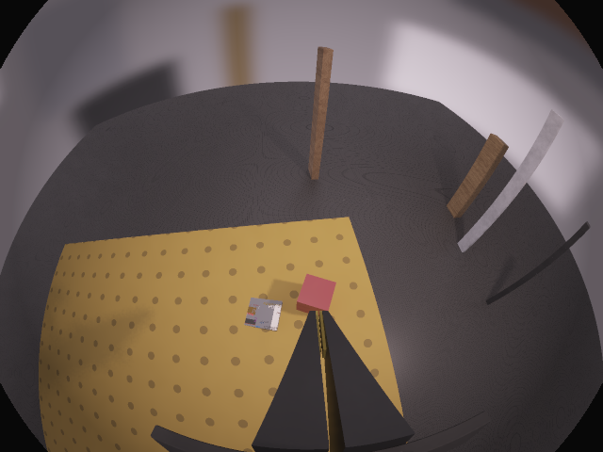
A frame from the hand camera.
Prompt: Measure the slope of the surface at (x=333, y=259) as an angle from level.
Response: 0 deg

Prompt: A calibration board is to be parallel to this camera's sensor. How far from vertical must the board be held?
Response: 53 deg

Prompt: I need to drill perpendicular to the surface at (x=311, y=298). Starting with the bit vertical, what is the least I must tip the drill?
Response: 0 deg

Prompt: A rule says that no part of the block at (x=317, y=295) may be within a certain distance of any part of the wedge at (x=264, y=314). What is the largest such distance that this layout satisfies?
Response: 2.3 centimetres

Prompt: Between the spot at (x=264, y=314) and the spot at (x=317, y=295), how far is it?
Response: 9.2 centimetres

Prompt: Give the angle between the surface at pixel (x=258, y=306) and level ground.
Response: 13 deg

